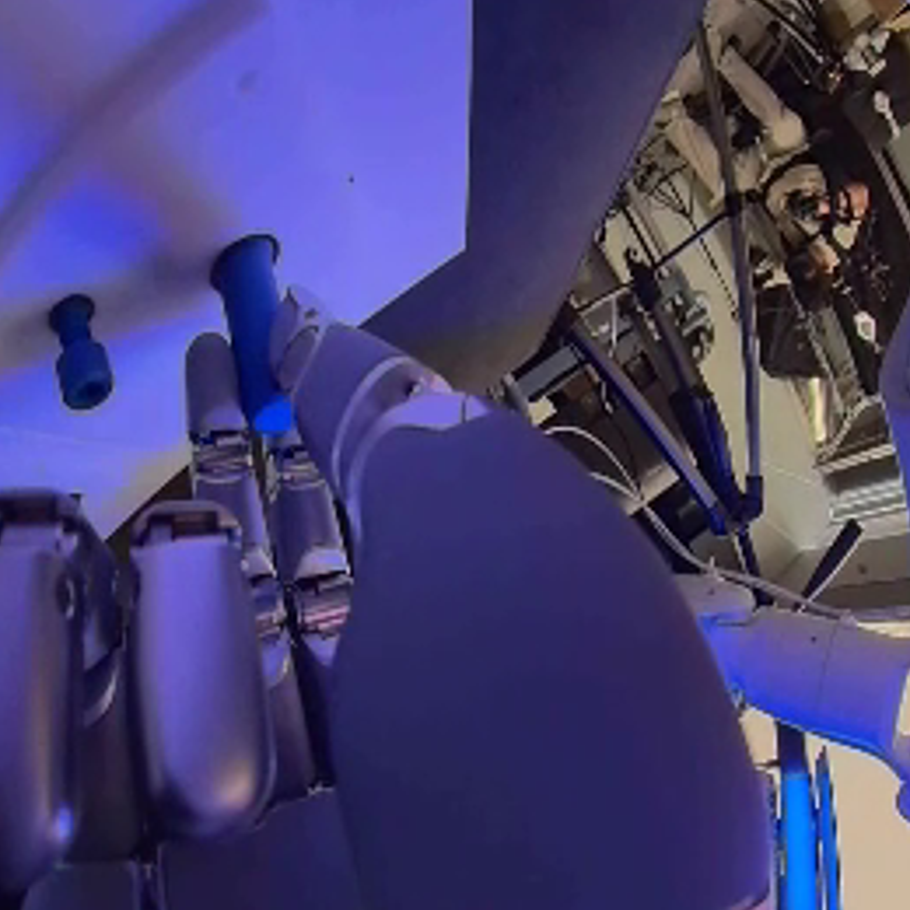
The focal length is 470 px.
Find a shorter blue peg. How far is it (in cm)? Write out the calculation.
Position in the image: (82, 344)
Edges: (75, 294), (89, 412)
Span in pixels = √((89 − 75)² + (412 − 294)²) = 119 px
Physical span ≈ 2.4 cm
Distance = focal length × physical span / span in pixels = 470 × 2.4 / 119 = 9.5 cm
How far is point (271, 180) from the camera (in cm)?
11.3
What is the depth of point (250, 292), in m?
0.12
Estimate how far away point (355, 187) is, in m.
0.14
